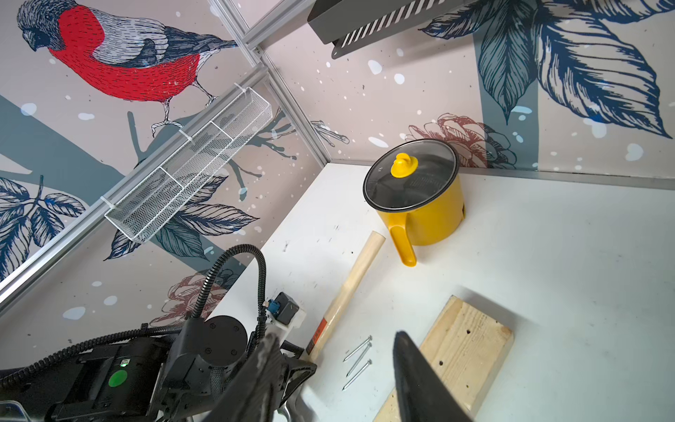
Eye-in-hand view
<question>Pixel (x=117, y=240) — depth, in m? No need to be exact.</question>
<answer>around 0.58 m</answer>
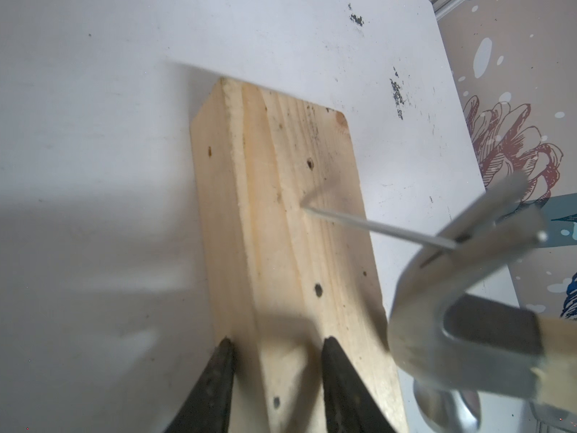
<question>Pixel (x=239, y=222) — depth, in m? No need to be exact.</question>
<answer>around 0.09 m</answer>
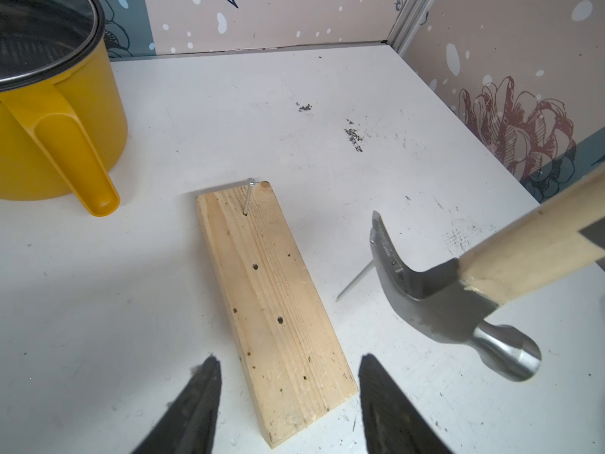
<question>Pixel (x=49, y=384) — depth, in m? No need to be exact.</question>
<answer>around 0.18 m</answer>
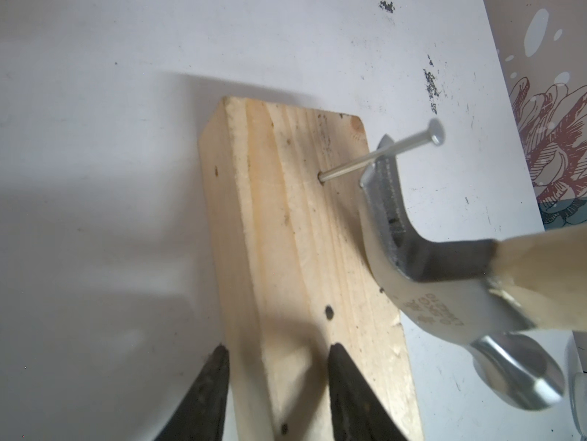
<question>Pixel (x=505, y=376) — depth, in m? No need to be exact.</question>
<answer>around 0.11 m</answer>
